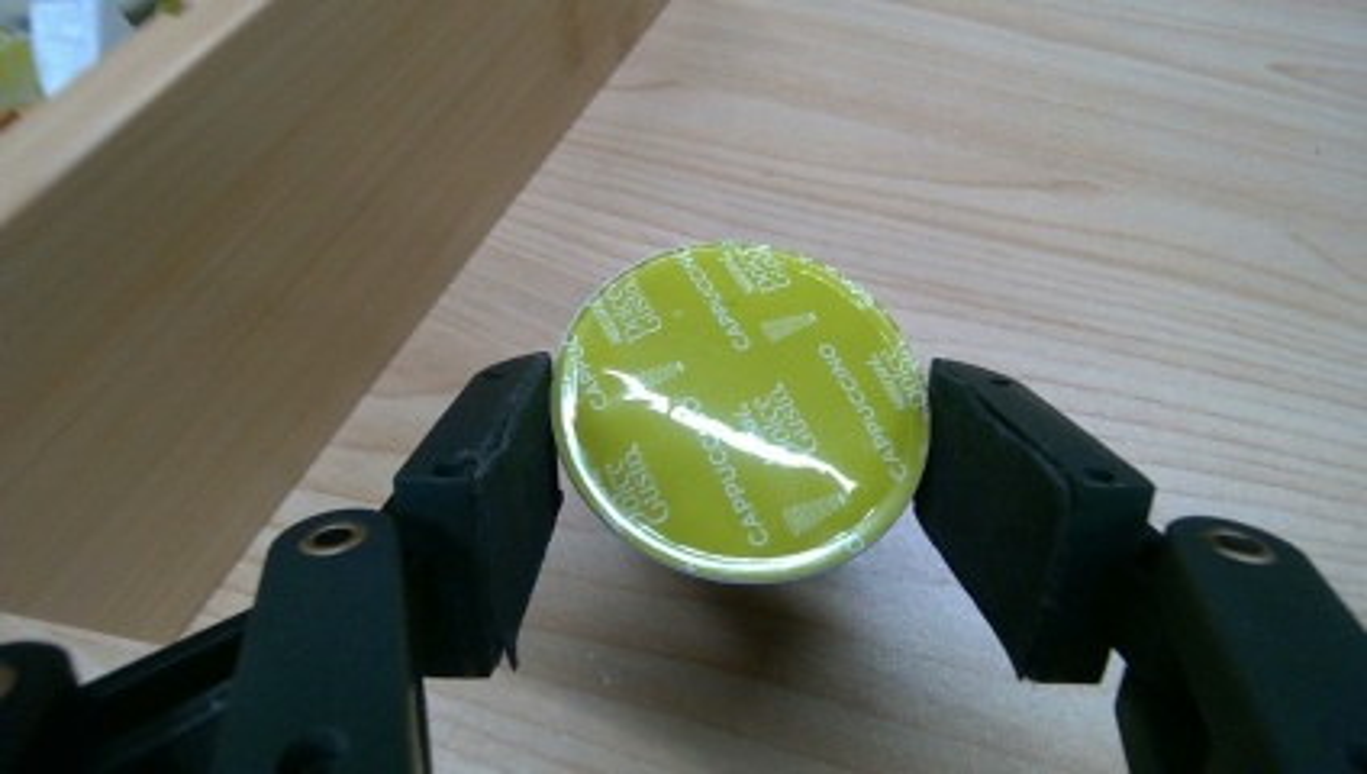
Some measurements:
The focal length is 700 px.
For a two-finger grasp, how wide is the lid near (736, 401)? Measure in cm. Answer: Maybe 4.5 centimeters.
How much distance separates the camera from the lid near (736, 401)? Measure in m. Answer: Roughly 0.084 meters.
